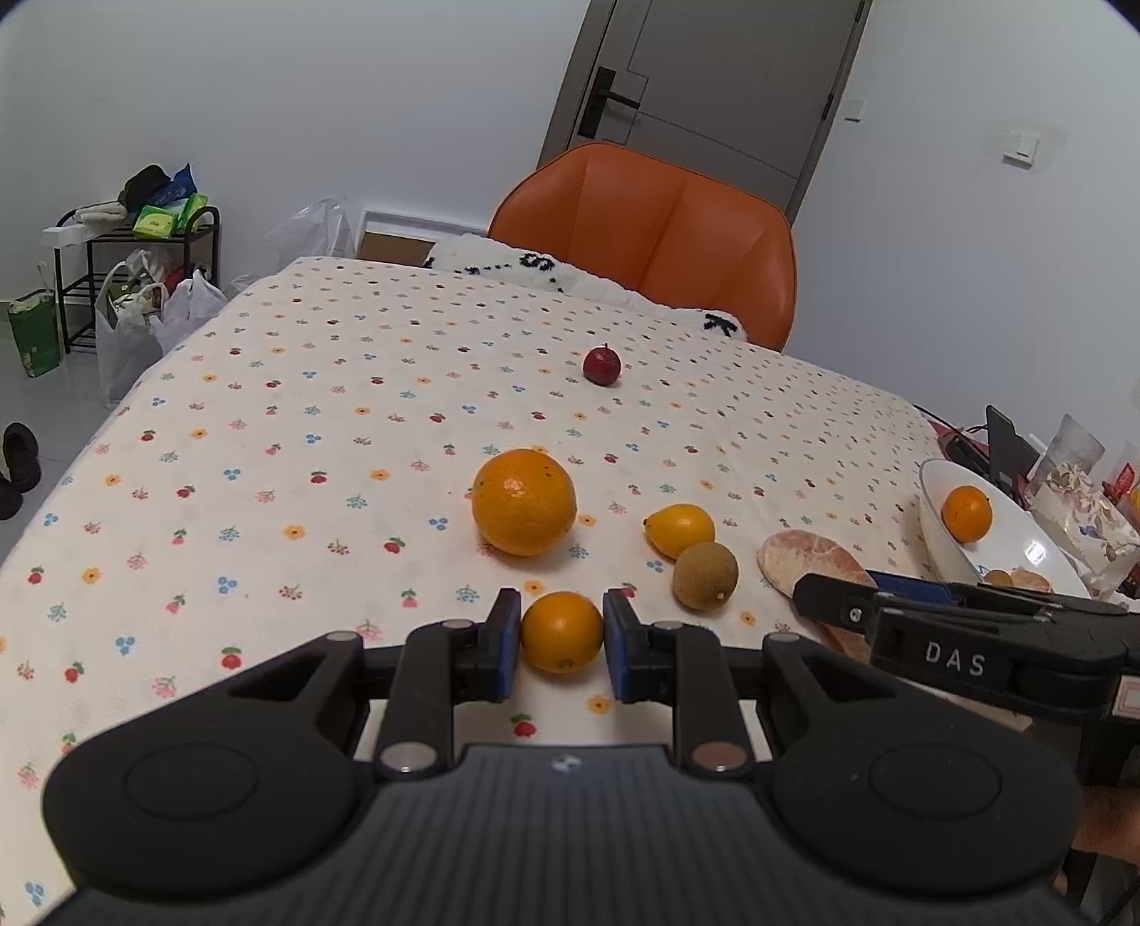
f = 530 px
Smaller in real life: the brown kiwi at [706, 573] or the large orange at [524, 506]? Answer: brown kiwi
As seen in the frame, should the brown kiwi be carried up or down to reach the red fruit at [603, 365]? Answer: up
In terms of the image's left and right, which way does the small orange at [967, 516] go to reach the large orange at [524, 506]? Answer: left
